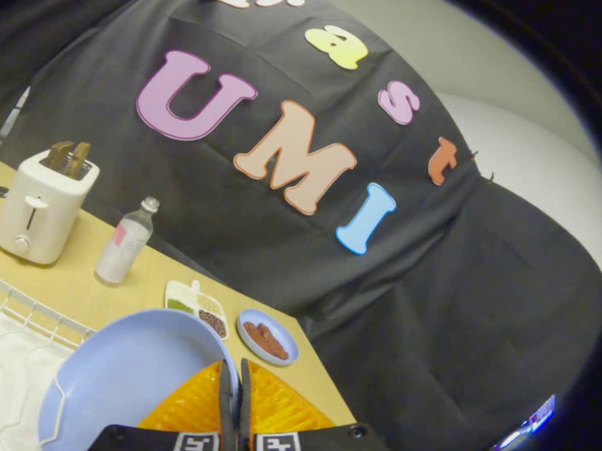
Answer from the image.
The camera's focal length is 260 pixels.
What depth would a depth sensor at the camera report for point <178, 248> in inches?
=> 29.0
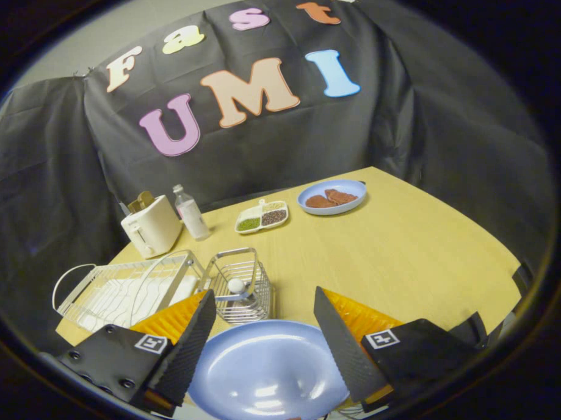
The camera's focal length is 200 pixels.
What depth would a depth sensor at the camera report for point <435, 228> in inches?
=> 12.8
